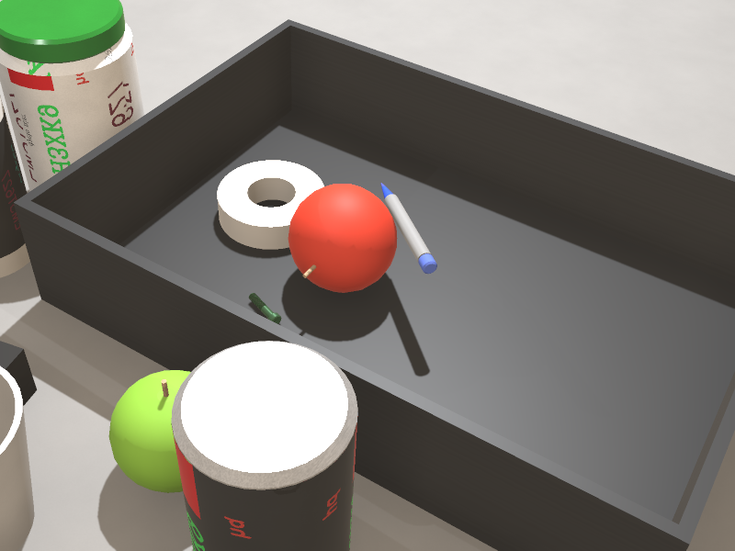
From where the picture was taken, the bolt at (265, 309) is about 21 inches away.
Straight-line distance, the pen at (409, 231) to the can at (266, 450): 8 inches.
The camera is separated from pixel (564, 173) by 24 inches.
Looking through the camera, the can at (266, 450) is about 13 inches away.
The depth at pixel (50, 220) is 19 inches.
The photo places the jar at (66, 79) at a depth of 20 inches.
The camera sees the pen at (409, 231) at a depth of 20 inches.
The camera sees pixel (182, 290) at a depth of 18 inches.
